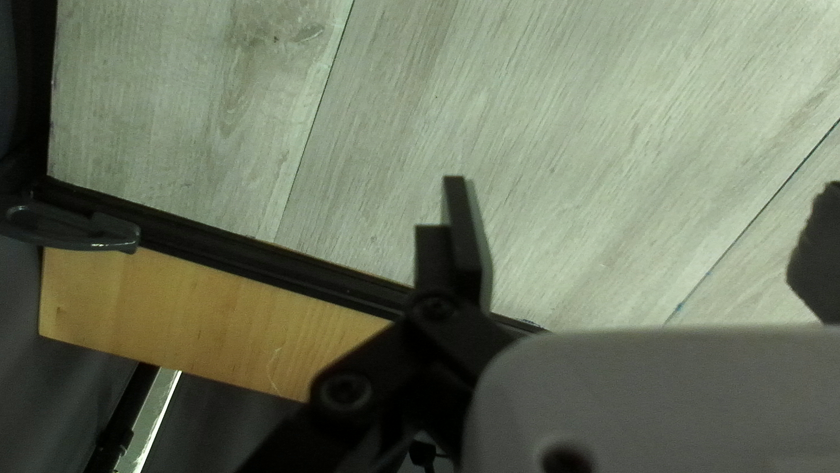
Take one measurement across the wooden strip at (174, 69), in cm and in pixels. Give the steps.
True size: about 16.2 cm
Opposite edges: (55, 63), (326, 77)
Apparent size = sqrt((326 - 55)^2 + (77 - 63)^2) = 271 px
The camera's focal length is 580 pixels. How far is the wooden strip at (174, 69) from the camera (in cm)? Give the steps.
Depth = focal length * true size / apparent size = 580 * 16.2 / 271 = 34.7 cm
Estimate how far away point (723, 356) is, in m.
0.077
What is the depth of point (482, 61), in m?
0.343
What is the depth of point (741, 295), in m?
0.438
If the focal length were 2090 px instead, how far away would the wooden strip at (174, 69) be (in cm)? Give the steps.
Depth = focal length * true size / apparent size = 2090 * 16.2 / 271 = 124.9 cm
